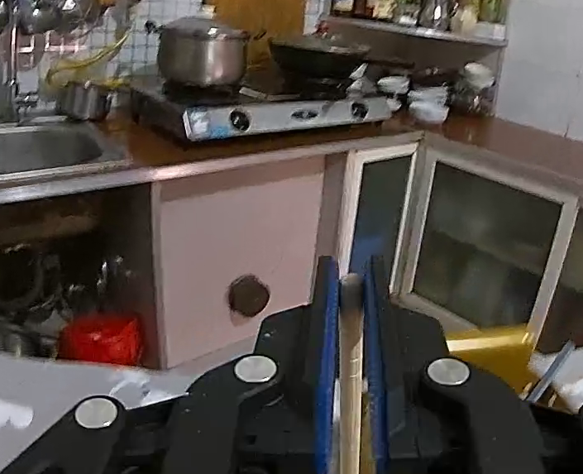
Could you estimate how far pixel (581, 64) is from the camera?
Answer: 1.619 metres.
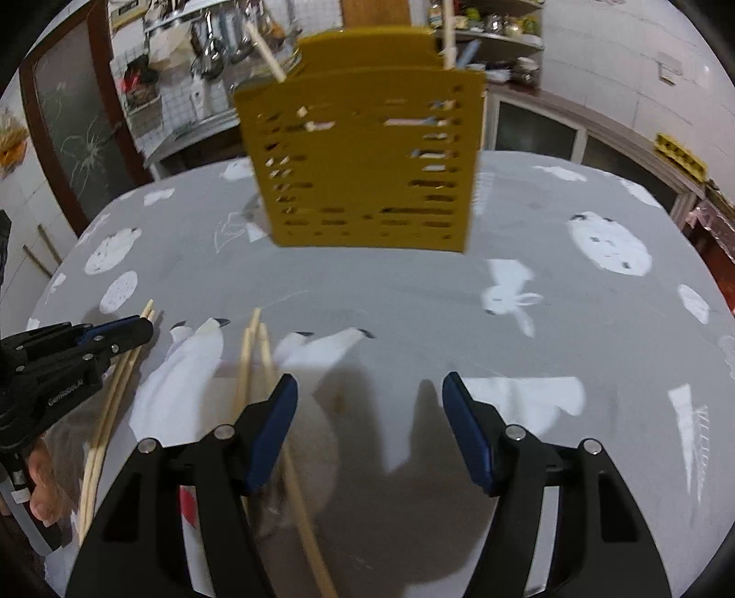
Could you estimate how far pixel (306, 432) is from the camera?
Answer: 0.127 metres.
